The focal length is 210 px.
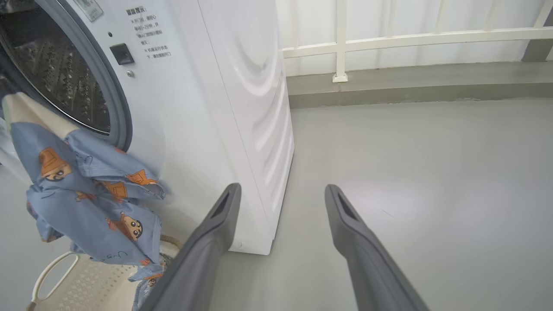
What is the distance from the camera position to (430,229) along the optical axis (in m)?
0.471

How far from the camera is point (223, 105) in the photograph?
0.899 ft

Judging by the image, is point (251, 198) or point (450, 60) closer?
point (251, 198)

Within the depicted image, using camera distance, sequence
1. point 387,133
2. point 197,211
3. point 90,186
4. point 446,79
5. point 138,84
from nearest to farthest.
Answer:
point 138,84 < point 90,186 < point 197,211 < point 387,133 < point 446,79

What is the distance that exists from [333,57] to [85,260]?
114.1cm

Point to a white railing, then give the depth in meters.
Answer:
(341, 43), 0.882 meters

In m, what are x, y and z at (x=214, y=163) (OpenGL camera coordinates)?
(-0.089, -0.015, -0.304)

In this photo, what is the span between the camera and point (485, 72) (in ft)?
2.823

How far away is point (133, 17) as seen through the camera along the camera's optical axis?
0.193m

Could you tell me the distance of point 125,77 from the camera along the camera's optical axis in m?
0.260

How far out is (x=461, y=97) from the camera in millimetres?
845

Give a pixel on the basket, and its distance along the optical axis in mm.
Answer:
[78, 280], 422 mm

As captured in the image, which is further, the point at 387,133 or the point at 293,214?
the point at 387,133

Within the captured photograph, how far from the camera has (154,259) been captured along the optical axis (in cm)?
35.8

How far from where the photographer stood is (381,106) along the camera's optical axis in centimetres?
91.5

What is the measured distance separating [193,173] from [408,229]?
0.486m

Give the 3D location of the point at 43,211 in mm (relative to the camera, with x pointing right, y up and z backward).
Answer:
(-297, -74, -251)

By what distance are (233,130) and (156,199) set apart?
22.5 cm

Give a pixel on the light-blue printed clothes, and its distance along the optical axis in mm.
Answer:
(86, 194), 299 mm

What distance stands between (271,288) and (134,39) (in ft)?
1.578
